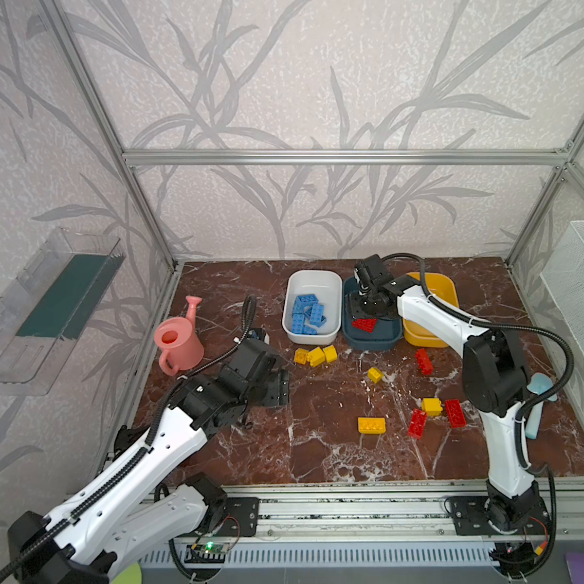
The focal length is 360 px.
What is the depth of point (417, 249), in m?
1.23
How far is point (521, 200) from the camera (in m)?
1.10
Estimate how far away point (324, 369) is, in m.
0.97
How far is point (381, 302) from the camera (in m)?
0.73
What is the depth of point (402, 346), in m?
1.02
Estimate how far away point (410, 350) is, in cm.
100.8
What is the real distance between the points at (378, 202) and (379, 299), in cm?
47.9
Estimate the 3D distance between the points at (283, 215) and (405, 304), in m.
0.60
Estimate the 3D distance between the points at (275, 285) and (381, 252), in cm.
38.9
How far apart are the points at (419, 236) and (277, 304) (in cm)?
52.6
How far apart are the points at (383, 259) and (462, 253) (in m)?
0.51
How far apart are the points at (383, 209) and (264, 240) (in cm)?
40.8
